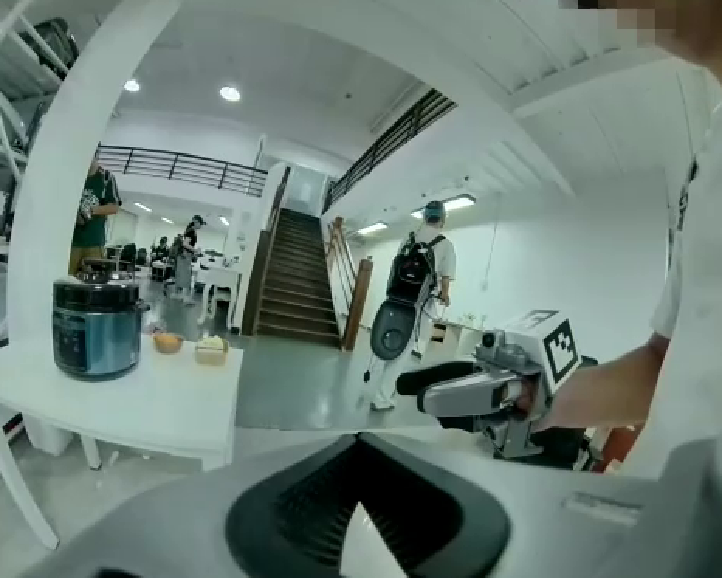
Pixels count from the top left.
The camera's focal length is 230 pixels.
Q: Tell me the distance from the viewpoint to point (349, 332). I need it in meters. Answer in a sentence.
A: From where the picture was taken, point (349, 332) is about 3.226 m away.
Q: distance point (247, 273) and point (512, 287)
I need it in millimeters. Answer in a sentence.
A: Point (512, 287) lies at a distance from point (247, 273) of about 3147 mm.
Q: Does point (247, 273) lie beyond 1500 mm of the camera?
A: Yes.
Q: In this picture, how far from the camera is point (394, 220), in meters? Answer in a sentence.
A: The distance from the camera to point (394, 220) is 5.018 m.
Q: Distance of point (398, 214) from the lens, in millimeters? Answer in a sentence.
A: In this image, the depth of point (398, 214) is roughly 4675 mm.
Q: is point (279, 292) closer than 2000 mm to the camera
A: No.
